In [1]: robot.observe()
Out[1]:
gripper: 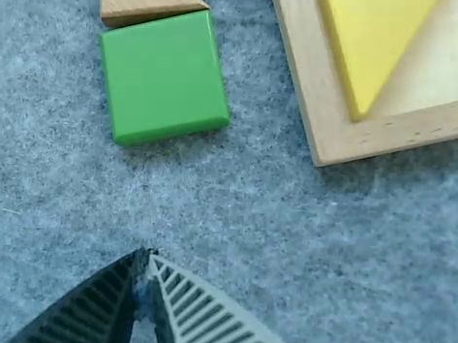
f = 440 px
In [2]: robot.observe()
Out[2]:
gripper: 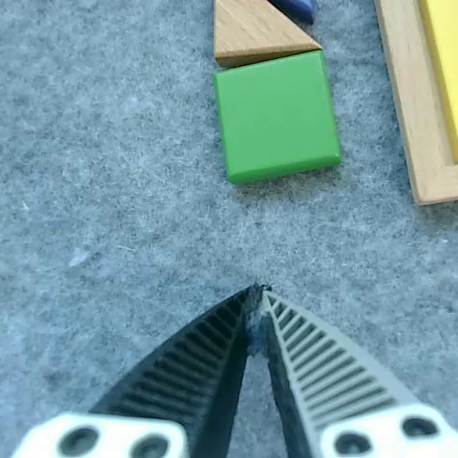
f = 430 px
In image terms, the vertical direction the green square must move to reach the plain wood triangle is up.
